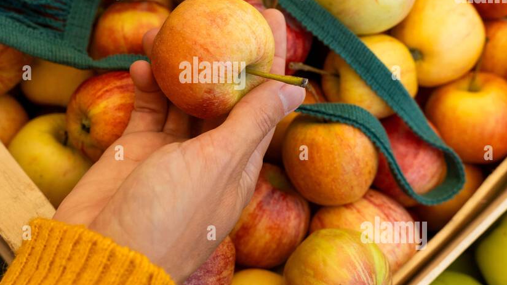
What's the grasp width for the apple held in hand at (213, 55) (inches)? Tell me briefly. Close to 2.6 inches.
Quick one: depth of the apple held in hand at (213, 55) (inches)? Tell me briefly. It's about 13.6 inches away.
